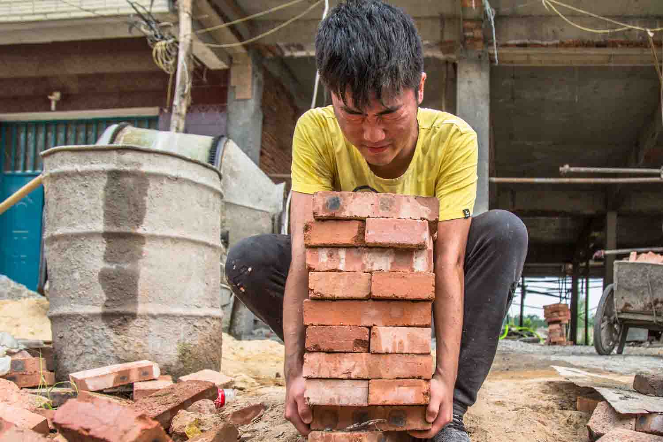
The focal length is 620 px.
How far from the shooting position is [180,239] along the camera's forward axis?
308cm

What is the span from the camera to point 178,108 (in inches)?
239

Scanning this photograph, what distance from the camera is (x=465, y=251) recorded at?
1.99m

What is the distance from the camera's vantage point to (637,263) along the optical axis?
19.9 feet

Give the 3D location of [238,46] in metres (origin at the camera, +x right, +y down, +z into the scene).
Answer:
(-1.08, -2.01, 7.19)

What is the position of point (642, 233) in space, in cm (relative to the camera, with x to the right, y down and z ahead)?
(694, 27, 1388)

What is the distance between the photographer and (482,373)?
1.93 metres

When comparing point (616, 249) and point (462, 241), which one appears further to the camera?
point (616, 249)

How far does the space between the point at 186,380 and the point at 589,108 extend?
824 centimetres

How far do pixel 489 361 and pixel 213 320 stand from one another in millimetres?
1719

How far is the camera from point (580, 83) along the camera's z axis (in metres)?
8.35

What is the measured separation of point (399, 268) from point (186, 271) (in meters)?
1.69

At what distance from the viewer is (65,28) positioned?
23.1ft

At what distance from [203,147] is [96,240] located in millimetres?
2431

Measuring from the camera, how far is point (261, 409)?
2301 mm

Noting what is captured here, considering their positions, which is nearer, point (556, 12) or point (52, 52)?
point (556, 12)

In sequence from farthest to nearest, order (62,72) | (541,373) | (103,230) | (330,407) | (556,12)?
(62,72) → (556,12) → (541,373) → (103,230) → (330,407)

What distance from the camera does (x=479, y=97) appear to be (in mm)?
6914

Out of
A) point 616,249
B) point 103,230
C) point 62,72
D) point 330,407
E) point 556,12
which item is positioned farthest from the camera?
point 616,249

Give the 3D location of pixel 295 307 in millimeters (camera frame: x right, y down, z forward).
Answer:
(-105, 251, 1808)

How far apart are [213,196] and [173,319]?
687 millimetres

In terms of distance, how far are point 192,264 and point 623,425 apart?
6.70 ft
